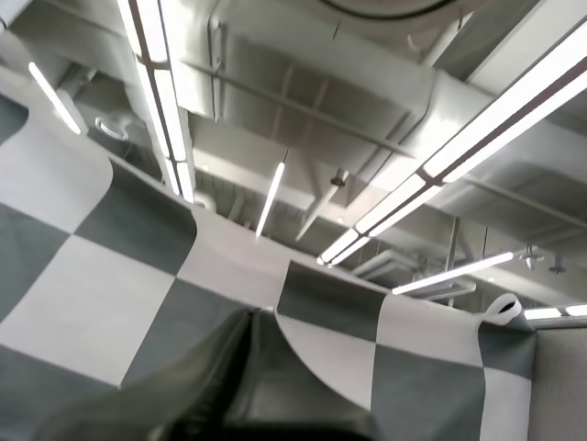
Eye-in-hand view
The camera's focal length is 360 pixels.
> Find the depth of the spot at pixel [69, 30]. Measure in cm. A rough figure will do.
324 cm
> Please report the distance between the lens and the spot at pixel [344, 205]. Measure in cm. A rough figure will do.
492 cm
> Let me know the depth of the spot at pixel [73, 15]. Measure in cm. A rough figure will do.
311 cm
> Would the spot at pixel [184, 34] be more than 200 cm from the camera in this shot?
Yes
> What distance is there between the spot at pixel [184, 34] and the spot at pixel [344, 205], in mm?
2940 mm
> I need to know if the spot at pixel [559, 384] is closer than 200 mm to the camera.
No
